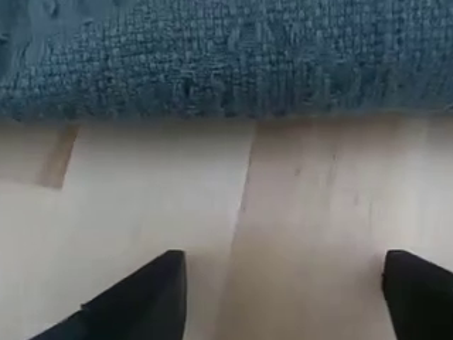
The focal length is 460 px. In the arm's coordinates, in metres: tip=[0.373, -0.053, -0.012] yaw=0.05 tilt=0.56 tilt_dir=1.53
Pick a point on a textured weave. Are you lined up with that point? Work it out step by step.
Textured weave: at (24, 29)
Where the gripper would land: (293, 272)
Offset right in the picture ≈ -0.059 m
Offset up in the picture ≈ 0.049 m
Picture right, in the arm's axes = (cos(yaw), sin(yaw)) = (cos(0.05), sin(0.05)) = (0.999, 0.050)
Picture up, in the arm's axes = (-sin(yaw), cos(yaw)) = (-0.050, 0.999)
Move = offset right · picture right + offset up · picture up = -0.059 · (0.999, 0.050) + 0.049 · (-0.050, 0.999) = (-0.061, 0.046) m
Goal = tip + move = (0.373, -0.053) + (-0.061, 0.046) = (0.312, -0.007) m
Distance to move = √((-0.061)² + 0.046²) = 0.076 m
Lined up (within 0.02 m)? 0.076 ≥ 0.02, so no
